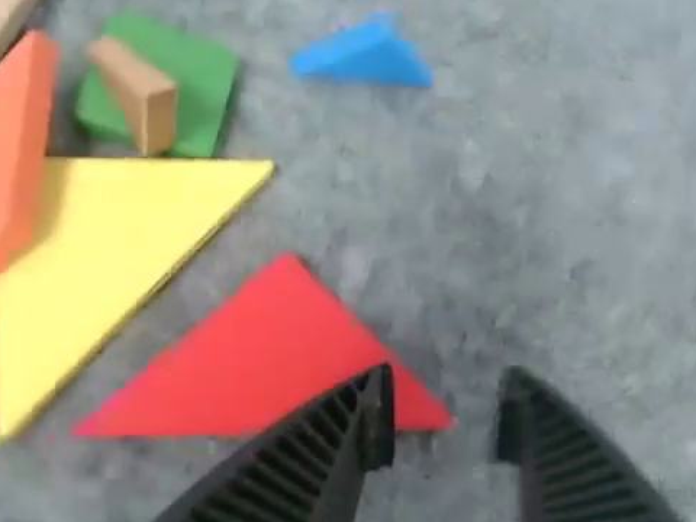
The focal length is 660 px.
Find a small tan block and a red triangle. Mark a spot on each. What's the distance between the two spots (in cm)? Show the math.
Small tan block: at (134, 90), depth ≈ 16.1 cm
Red triangle: at (268, 361), depth ≈ 17.4 cm
Difference across the image ≈ 7.4 cm
Depth difference = 17.4 - 16.1 = 1.3 cm
Total distance = √(difference across the image² + depth difference²) = √(7.4² + 1.3²) = 7.5 cm
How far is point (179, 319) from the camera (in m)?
0.176
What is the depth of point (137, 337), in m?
0.171
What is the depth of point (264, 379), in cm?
17.2
